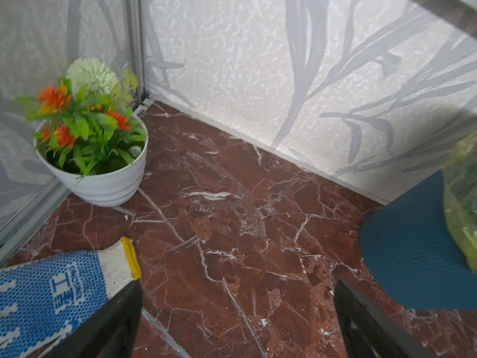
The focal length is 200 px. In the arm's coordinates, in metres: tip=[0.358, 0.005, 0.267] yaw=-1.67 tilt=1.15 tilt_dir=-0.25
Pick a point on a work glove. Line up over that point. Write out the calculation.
Work glove: at (30, 294)
Spot straight below the gripper: (179, 329)
Error right in the image: about -0.189 m
Error up in the image: about 0.032 m
Image right, in the arm's axes = (cos(yaw), sin(yaw)) = (cos(-1.67), sin(-1.67)) = (-0.099, -0.995)
Image up, in the arm's axes = (-sin(yaw), cos(yaw)) = (0.995, -0.099)
Move = error right * image right + error up * image up = -0.189 * (-0.099, -0.995) + 0.032 * (0.995, -0.099) = (0.051, 0.185) m
Target = tip + move = (0.358, 0.005) + (0.051, 0.185) = (0.409, 0.190) m
Length of the move = sqrt(0.051^2 + 0.185^2) = 0.192 m
Lined up before moving (within 0.02 m)? 0.192 >= 0.02, so no
